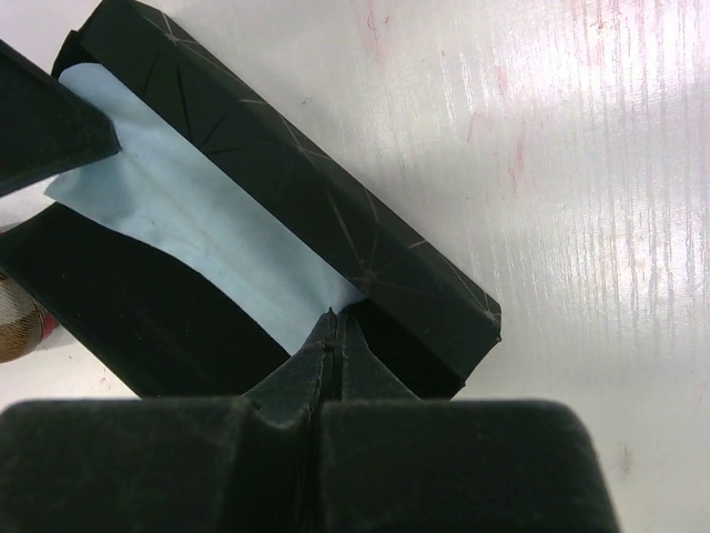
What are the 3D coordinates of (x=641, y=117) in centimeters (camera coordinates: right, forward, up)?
(8.1, 12.3, 4.3)

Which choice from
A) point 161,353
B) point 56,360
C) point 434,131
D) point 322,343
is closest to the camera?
point 322,343

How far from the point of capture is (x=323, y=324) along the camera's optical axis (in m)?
0.134

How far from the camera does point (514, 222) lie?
0.141 meters

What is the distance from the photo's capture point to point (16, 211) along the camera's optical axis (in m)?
0.205

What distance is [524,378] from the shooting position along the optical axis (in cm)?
15.3

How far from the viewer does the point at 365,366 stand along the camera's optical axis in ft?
0.323

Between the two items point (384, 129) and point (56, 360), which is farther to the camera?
point (56, 360)

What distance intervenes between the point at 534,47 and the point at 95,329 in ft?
0.578

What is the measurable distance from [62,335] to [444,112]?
21.1 cm

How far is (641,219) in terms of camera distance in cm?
12.9

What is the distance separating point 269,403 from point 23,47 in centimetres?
19.9

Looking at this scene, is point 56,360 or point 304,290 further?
point 56,360

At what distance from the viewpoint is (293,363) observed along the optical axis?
10.1 cm

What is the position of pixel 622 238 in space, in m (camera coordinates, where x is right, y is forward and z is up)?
(0.081, 0.132, 0.009)

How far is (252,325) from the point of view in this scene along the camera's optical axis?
16.3cm

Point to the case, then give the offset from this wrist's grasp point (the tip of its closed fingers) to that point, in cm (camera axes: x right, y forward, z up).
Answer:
(334, 212), offset (-0.1, -2.1, 3.6)
